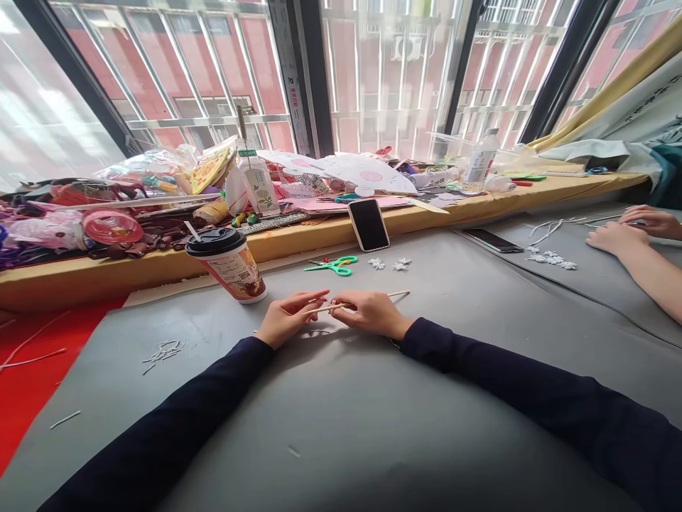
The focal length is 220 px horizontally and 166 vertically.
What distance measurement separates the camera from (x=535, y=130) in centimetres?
131.5

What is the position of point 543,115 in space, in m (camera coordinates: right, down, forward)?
(1.102, -1.006, 1.266)

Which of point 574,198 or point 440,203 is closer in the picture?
point 440,203

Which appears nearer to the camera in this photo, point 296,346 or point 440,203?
point 296,346

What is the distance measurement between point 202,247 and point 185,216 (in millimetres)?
394

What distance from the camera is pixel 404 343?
0.292 metres

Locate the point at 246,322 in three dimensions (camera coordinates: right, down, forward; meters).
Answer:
(-0.172, 0.160, 0.402)

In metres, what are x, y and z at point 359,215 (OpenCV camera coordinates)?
(0.045, -0.128, 0.553)

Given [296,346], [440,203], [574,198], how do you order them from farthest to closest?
1. [574,198]
2. [440,203]
3. [296,346]

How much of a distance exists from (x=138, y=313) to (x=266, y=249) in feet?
1.004

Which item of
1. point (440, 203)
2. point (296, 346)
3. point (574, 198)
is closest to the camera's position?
point (296, 346)

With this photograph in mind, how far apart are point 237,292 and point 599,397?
47.8cm

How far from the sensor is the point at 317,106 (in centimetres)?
89.4

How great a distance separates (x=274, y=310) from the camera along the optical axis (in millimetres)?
313

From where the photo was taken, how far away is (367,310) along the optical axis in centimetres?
30.2

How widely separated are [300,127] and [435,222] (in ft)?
2.593

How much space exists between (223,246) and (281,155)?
0.636 metres

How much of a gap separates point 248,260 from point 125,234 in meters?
0.413

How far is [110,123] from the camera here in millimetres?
742

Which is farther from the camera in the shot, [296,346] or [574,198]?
[574,198]

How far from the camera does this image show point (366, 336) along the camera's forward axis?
334mm

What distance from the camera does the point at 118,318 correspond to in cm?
43.4

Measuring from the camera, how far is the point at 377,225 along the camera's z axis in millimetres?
569
